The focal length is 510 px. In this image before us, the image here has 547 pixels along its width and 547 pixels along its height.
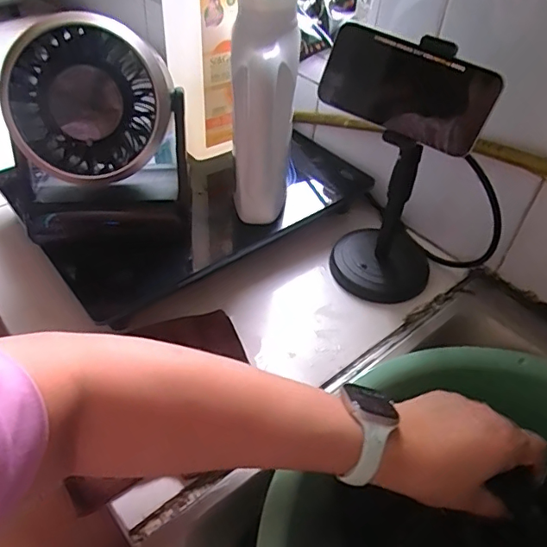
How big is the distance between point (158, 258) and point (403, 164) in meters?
0.259

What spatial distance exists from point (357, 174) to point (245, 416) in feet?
1.315

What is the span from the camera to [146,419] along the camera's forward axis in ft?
0.981

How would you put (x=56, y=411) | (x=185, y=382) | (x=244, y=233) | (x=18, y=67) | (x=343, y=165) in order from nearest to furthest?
(x=56, y=411) < (x=185, y=382) < (x=18, y=67) < (x=244, y=233) < (x=343, y=165)

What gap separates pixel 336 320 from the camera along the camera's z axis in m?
0.535

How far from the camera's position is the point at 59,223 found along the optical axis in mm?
518

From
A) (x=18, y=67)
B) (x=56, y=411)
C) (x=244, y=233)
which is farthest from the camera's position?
(x=244, y=233)

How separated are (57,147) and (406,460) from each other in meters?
0.404

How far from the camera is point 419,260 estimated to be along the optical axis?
1.899ft

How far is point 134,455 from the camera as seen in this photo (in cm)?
31.0

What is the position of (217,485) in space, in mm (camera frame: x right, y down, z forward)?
(-44, 165, 399)

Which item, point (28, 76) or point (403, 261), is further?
point (403, 261)

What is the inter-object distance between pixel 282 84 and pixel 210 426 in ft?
1.024

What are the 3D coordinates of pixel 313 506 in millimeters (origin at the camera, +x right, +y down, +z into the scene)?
(34, 197, 433)

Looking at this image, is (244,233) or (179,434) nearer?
(179,434)

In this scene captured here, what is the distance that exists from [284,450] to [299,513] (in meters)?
0.138

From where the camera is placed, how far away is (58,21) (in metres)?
0.401

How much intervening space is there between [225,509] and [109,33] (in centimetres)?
40.3

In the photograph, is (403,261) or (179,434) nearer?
(179,434)

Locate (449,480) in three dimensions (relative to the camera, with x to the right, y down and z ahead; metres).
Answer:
(0.120, 0.142, 0.356)

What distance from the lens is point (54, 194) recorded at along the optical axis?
1.682 ft

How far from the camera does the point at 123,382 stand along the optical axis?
289 millimetres

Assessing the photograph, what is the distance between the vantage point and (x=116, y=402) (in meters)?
0.288
